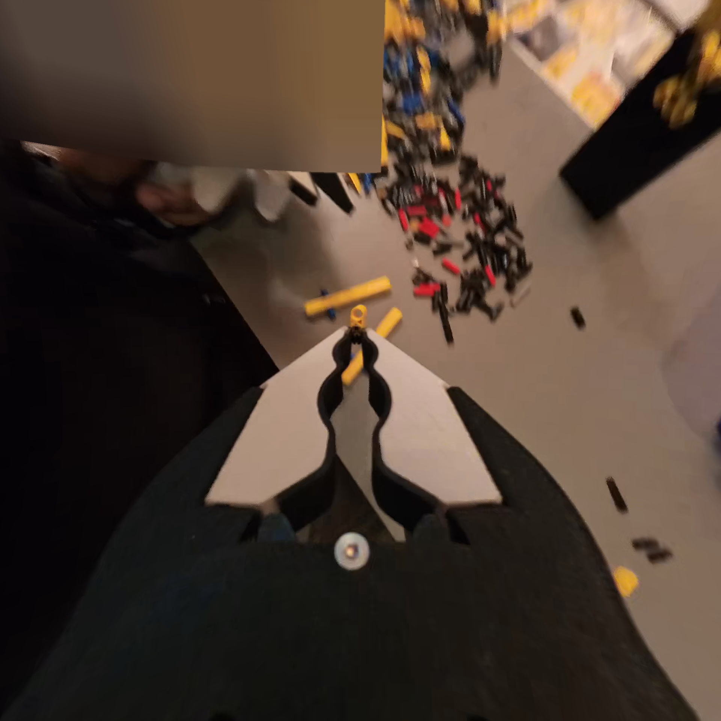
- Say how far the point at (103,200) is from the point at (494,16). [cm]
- roughly 36.1 cm
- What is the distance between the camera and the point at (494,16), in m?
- It's 0.269 m away.
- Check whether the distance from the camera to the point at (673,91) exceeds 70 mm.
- Yes
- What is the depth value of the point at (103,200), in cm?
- Approximately 21.3 cm.
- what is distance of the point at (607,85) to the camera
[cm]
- Its depth is about 27.8 cm.
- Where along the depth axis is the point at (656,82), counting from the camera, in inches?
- 7.2 in from the camera.
